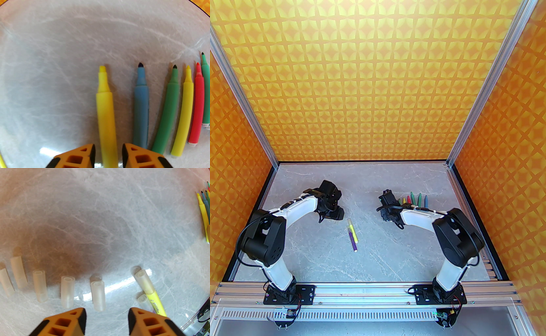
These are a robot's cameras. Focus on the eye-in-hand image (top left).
Before grasping the uncapped yellow highlighter at pixel (105, 106), what lateral and vertical alignment move is needed (inches)? Answer: About 0.1 inches to the left and 1.1 inches up.
How far is the uncapped yellow highlighter at pixel (105, 106) beyond where the jaws currently end, along the gripper axis (inches)? Answer: About 0.9 inches, forward only.
